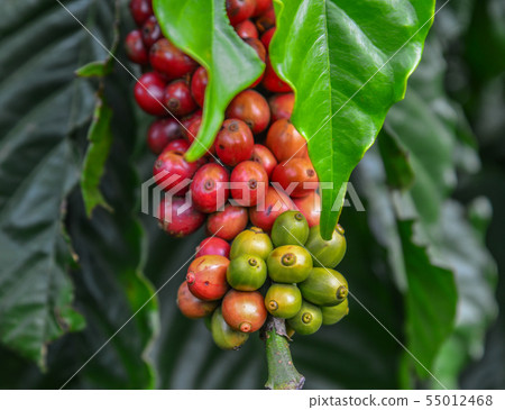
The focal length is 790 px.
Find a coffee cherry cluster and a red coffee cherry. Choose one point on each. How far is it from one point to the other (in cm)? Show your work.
Coffee cherry cluster: at (267, 281), depth ≈ 20.3 cm
Red coffee cherry: at (210, 188), depth ≈ 20.6 cm
Gap across the image ≈ 2.8 cm
Depth gap = 20.6 − 20.3 = 0.3 cm
Distance = √(gap across the image² + depth gap²) = √(2.8² + 0.3²) = 2.8 cm
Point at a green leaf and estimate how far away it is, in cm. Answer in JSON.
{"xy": [97, 156], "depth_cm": 26.3}
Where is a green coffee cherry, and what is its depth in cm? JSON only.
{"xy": [324, 287], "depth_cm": 19.7}
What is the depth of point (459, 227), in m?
0.38
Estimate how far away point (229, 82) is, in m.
0.18
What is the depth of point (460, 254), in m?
0.38
